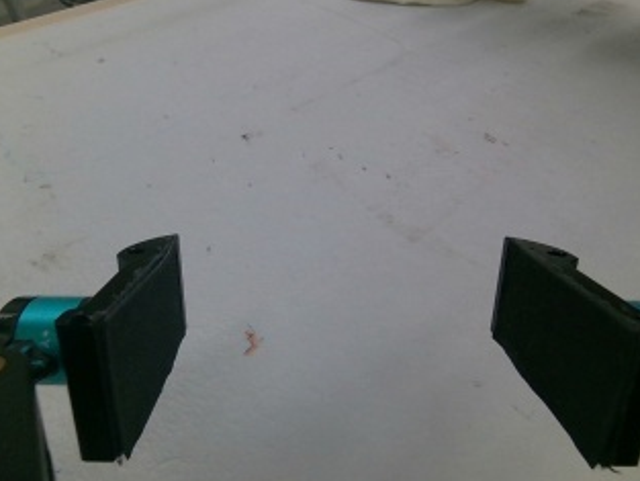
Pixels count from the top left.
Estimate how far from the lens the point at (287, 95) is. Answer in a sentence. Measured from the camera, the point at (287, 95) is 30.1 centimeters away.
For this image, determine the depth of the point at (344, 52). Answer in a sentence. The point at (344, 52) lies at roughly 34.4 centimeters from the camera.
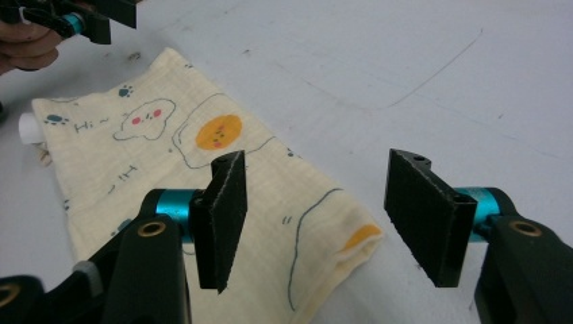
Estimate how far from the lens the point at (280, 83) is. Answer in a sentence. Measured from the camera, the point at (280, 83) is 25.4 centimeters away.
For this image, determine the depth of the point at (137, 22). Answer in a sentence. The point at (137, 22) lies at roughly 43.1 centimeters from the camera.
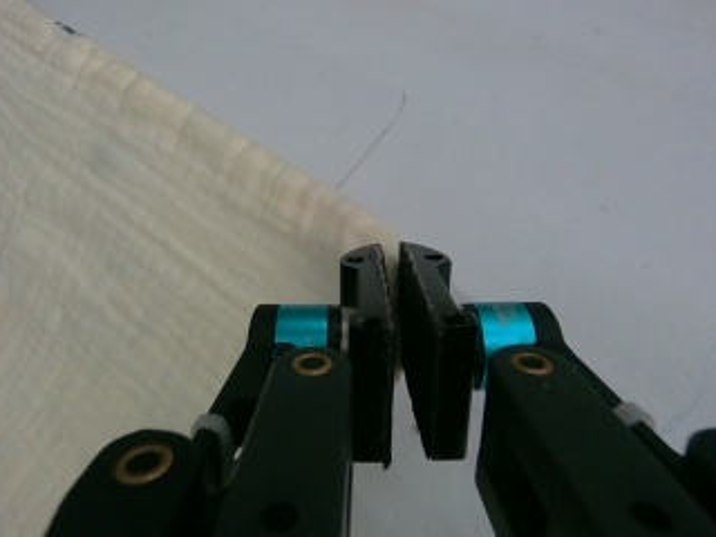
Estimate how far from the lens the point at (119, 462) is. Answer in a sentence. Measured from the camera, the point at (119, 462) is 5.4 centimeters away.
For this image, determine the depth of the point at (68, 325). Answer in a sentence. The point at (68, 325) lies at roughly 17.3 centimeters from the camera.
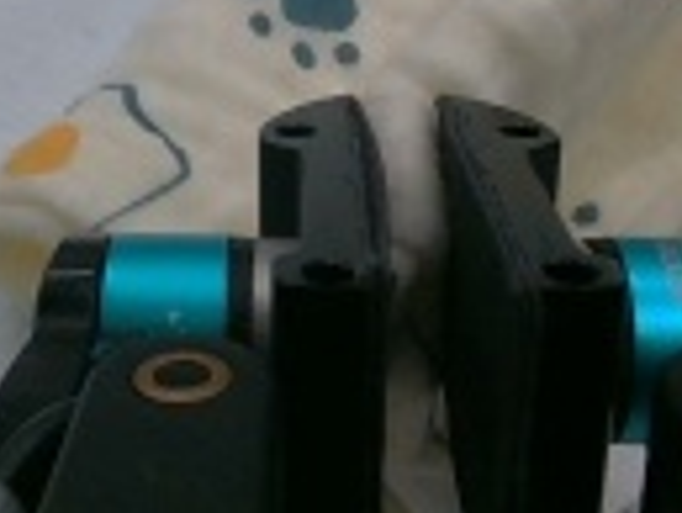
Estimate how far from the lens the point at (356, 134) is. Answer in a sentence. Measured from the camera, the point at (356, 134) is 10.2 centimeters away.
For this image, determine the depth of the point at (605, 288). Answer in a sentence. The point at (605, 288) lies at roughly 7.8 centimeters from the camera.
